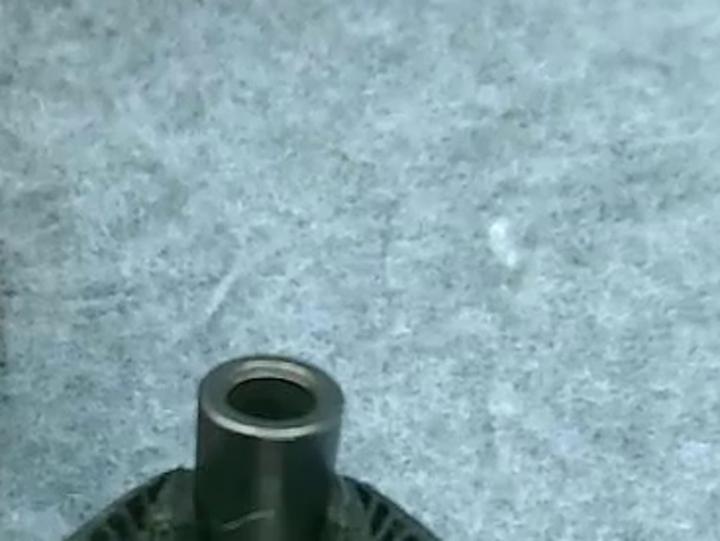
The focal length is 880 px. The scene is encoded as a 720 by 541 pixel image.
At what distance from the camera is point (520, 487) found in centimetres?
16.5

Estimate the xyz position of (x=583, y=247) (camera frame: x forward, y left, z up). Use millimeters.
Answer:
(172, -42, 4)

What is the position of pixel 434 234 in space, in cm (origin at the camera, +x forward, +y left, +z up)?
(17.3, -1.4, 0.7)

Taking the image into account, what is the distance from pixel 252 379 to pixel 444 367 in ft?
0.20

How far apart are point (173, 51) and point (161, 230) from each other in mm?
37

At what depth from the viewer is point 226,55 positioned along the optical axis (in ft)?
0.59

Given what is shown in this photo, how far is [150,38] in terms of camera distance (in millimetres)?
183

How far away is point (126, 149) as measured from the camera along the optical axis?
179 mm

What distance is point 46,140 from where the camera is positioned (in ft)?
0.59

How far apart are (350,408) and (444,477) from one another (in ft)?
0.07

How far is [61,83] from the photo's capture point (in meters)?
0.18

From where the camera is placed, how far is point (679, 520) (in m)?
0.16

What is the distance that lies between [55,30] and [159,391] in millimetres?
78

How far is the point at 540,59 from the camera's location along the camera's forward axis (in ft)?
0.58

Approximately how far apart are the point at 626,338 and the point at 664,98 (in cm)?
4.7

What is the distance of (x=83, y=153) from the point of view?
17.9cm

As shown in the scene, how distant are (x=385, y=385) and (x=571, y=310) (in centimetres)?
3.8

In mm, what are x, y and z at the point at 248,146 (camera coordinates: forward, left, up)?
(178, 22, 25)
